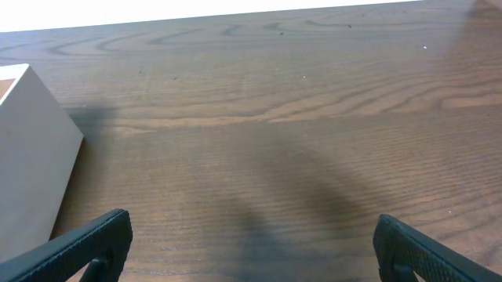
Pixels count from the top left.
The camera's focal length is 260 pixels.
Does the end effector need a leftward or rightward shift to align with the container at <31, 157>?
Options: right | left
left
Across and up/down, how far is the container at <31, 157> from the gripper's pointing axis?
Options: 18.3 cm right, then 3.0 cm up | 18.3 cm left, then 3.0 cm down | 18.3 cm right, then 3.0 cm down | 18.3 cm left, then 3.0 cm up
18.3 cm left, then 3.0 cm down
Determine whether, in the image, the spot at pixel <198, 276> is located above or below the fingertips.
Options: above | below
below
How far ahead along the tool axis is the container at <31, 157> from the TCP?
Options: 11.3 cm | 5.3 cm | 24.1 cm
11.3 cm
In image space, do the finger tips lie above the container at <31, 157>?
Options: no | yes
no
